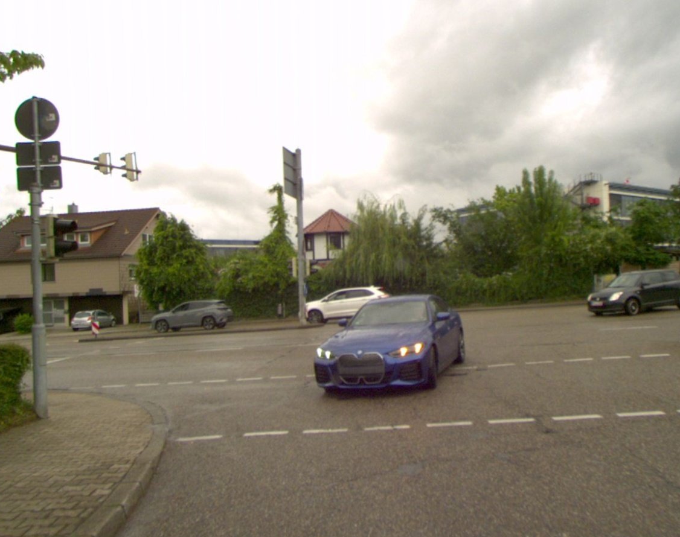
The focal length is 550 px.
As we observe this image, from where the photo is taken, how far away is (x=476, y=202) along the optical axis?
38.3m

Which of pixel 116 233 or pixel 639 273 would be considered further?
pixel 116 233

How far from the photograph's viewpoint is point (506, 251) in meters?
37.2

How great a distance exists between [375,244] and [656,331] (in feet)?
67.6

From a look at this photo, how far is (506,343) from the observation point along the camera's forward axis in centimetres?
1484

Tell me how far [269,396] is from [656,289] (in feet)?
50.4

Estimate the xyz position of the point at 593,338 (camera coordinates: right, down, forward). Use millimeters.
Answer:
(6784, 1880, 14426)

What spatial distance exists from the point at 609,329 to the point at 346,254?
19.7 m

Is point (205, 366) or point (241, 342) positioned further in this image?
point (241, 342)

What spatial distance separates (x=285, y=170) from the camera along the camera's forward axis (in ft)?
76.7

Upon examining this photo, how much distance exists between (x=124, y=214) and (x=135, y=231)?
4183 mm

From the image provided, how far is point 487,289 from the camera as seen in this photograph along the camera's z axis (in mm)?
32792

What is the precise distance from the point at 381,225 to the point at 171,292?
1513cm

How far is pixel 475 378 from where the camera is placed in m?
10.1

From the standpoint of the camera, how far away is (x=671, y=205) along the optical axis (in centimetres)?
3264

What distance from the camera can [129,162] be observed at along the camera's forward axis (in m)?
17.5

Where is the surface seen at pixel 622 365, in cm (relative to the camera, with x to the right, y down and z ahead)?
(540, 185, 1026)

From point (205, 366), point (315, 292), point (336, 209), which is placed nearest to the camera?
point (205, 366)

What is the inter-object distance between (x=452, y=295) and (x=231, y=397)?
25.9m

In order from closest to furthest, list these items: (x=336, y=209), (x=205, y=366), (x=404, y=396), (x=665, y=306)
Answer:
(x=404, y=396)
(x=205, y=366)
(x=665, y=306)
(x=336, y=209)

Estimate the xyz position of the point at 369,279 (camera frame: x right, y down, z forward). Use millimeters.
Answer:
(1894, 737, 34503)

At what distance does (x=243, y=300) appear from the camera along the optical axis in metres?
37.4

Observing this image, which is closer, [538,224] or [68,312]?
[538,224]
